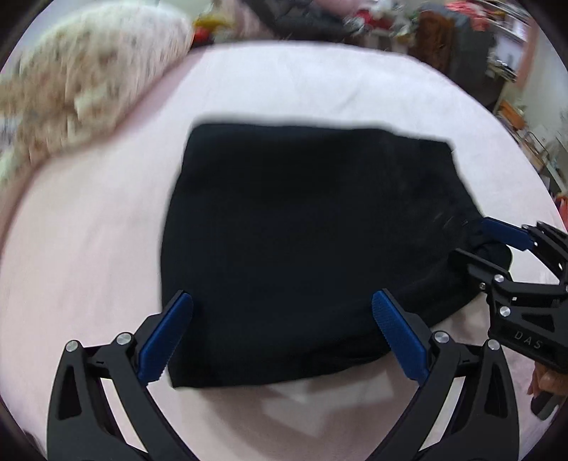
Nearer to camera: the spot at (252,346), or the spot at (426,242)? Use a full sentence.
Between the spot at (252,346) and the spot at (426,242), the lens is nearest to the spot at (252,346).
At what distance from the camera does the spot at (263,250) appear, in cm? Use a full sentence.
Along the camera's viewing axis, the spot at (263,250) is 15.8 cm out.
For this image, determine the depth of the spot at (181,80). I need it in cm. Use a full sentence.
Relative to the camera, the spot at (181,80) sits at a depth of 42.4 cm.
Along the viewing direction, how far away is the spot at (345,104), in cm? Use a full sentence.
The distance from the camera to the spot at (345,104) is 35.3 cm.
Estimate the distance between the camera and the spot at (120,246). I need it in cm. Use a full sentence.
Along the camera's viewing axis, the spot at (120,246) is 19.4 cm out.
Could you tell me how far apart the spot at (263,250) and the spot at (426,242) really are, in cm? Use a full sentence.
The vector from the spot at (263,250) to the spot at (426,242) has a length of 13.8 cm.
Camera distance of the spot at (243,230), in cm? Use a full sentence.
The camera is separated from the spot at (243,230) by 16.4 cm.
